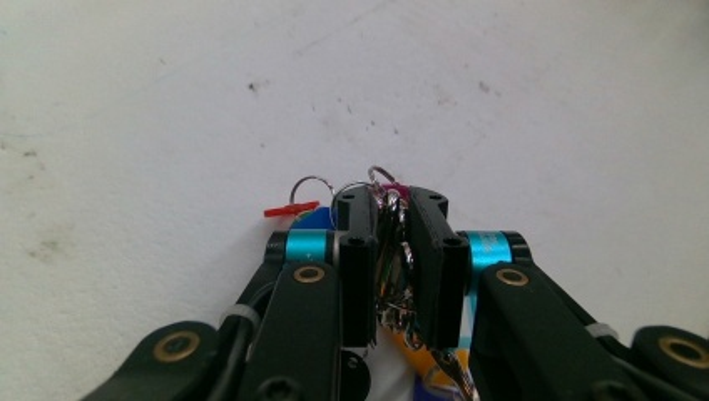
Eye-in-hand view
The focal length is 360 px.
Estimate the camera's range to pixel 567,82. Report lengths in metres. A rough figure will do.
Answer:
approximately 0.25 meters
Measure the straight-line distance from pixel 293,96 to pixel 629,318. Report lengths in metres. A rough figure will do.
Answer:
approximately 0.21 meters
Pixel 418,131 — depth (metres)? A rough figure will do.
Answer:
approximately 0.21 meters
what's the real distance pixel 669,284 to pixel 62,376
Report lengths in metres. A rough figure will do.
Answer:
approximately 0.27 meters
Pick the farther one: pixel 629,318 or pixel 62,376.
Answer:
pixel 629,318
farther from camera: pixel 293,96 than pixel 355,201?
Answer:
yes
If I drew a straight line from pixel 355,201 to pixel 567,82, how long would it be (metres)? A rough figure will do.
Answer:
approximately 0.22 meters
